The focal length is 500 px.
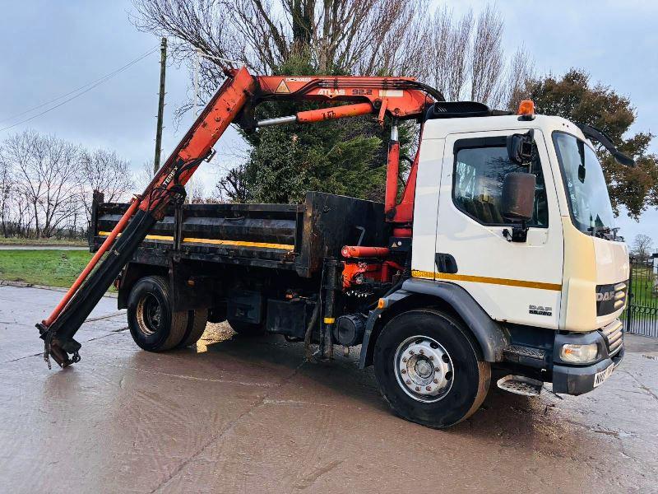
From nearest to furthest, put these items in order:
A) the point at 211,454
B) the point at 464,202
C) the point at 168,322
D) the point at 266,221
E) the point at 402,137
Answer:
the point at 211,454 → the point at 464,202 → the point at 266,221 → the point at 168,322 → the point at 402,137

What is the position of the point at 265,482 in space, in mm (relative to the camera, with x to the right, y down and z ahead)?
(-436, 1605, 3396)

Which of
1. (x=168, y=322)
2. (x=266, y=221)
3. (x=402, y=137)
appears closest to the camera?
(x=266, y=221)

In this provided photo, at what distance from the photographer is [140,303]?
23.0ft

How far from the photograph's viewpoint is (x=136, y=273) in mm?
7246

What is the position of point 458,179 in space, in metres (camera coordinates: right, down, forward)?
(1.18, -0.61, 4.52)

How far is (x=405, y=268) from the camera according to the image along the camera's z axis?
4949 millimetres

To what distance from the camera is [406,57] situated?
18.1 metres

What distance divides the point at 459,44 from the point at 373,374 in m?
17.5

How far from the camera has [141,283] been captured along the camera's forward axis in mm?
7000

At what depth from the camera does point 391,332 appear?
4668 mm

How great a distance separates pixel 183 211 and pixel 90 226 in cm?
208

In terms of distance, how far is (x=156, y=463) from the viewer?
3.62 m

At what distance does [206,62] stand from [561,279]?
16.4 meters

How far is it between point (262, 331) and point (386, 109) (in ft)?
13.9

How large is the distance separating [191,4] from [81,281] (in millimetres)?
13739

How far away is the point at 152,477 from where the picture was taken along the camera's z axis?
3.41 m

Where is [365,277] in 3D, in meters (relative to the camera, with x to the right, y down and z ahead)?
(0.39, 0.32, 5.35)

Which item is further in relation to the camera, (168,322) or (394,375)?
(168,322)

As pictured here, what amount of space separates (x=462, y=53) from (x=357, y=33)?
18.8 feet

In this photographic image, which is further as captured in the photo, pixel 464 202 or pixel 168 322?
pixel 168 322

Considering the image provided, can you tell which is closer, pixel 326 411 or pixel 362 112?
pixel 326 411

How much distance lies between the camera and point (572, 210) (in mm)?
3986
